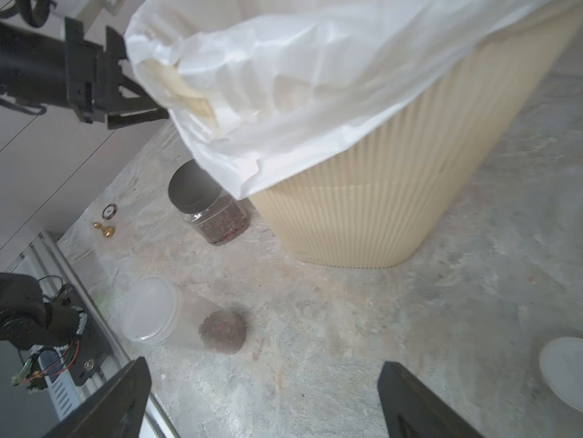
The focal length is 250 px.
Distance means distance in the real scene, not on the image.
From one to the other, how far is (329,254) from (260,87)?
25.1cm

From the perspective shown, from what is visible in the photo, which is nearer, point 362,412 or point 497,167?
point 362,412

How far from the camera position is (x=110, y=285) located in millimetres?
437

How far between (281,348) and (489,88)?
31.7 centimetres

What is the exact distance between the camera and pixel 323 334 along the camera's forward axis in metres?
0.33

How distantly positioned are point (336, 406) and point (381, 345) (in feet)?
0.28

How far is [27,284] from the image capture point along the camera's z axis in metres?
0.33

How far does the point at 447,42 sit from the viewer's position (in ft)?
0.30

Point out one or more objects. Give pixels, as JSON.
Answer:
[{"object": "slim jar", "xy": [184, 322]}]

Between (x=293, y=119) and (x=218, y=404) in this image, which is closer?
(x=293, y=119)

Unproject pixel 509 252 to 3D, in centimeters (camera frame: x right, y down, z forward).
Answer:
(26.4, 3.9, 33.4)

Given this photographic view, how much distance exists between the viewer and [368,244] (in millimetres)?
284

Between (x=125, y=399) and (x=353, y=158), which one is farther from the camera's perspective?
(x=353, y=158)

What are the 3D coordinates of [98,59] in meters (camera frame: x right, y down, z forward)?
(-0.190, -0.146, 0.226)

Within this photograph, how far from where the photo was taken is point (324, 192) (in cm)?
19.7

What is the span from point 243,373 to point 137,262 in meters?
0.30

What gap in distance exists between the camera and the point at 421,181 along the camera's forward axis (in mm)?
185

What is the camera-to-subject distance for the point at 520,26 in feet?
0.33
